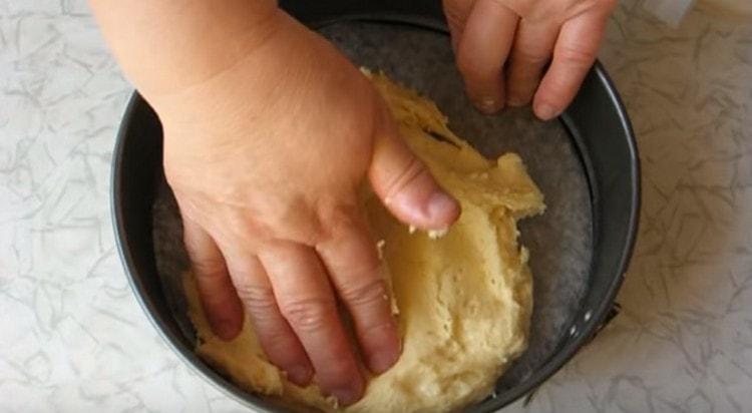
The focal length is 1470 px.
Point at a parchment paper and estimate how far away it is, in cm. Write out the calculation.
Location: (490, 139)
Opposite edges: (162, 184), (590, 218)
Size in pixels = sqrt((590 - 162)^2 + (218 - 184)^2) = 429 px
Real size: about 21.0 cm
Depth = focal length * real size / size in pixels = 1470 * 21.0 / 429 = 72.0 cm
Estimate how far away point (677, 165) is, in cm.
74.3
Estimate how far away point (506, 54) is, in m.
0.69
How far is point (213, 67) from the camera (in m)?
0.57
